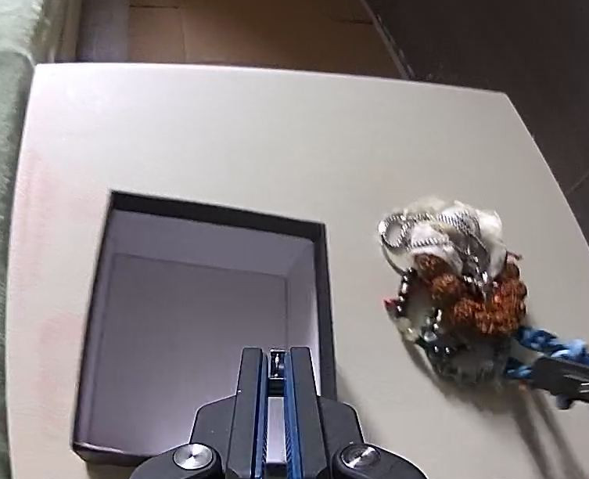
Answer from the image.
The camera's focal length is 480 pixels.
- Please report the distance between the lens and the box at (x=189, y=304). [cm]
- 25.1cm
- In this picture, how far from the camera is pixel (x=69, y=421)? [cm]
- 20.1cm
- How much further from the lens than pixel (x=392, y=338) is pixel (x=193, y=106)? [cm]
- 4.6cm
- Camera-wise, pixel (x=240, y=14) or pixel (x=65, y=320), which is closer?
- pixel (x=65, y=320)
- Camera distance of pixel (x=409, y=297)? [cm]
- 29.2cm
